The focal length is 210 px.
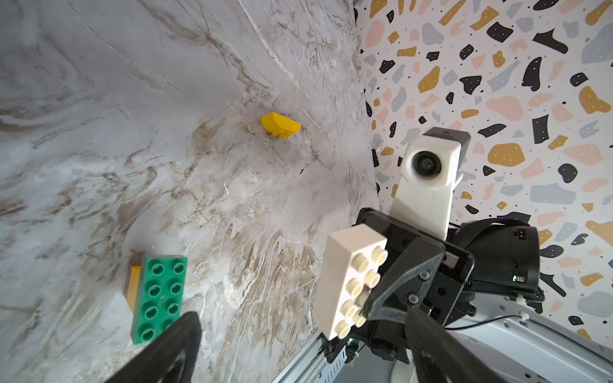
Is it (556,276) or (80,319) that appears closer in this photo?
(80,319)

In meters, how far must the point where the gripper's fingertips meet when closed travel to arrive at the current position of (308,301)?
0.36

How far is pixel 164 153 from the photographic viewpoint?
0.836 ft

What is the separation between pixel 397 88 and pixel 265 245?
0.57m

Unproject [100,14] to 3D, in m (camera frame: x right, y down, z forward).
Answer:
(-0.204, -0.175, 0.218)

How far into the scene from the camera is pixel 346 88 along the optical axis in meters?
0.56

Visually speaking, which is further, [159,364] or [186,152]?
[186,152]

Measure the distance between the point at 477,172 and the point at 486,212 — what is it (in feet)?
0.34

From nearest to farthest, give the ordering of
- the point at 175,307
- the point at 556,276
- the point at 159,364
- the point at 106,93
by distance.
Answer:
the point at 159,364 → the point at 175,307 → the point at 106,93 → the point at 556,276

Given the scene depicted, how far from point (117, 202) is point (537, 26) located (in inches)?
31.03

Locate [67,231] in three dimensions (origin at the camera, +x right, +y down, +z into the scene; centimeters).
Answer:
(-21.5, 2.7, 19.6)

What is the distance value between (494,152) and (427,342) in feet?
2.11

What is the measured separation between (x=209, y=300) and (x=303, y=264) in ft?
0.60

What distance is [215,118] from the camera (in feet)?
0.99

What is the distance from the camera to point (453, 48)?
0.53m

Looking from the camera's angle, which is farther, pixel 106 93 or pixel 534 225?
pixel 534 225

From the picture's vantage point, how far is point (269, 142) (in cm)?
37.0

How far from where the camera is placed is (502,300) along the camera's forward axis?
268 mm

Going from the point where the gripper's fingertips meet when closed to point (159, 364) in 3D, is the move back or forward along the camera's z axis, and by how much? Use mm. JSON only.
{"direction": "back", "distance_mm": 26}

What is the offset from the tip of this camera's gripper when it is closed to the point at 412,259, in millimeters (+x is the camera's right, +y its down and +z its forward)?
(80, -9, 61)

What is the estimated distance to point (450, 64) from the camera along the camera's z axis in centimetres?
54.3

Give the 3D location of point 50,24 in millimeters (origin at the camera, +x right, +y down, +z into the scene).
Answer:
(-226, -147, 194)

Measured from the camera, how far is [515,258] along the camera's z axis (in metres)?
0.20

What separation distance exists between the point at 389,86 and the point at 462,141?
57.9 centimetres

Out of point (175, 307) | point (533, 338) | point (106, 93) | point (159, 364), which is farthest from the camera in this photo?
point (533, 338)

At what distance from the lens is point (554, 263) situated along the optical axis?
508mm

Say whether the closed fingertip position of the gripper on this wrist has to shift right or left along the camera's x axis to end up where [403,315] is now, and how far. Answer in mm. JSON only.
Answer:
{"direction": "right", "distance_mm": 76}
